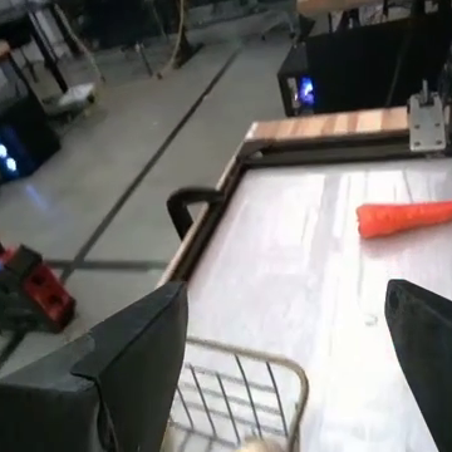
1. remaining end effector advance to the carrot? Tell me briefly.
15.0 inches forward.
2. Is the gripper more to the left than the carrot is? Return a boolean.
true
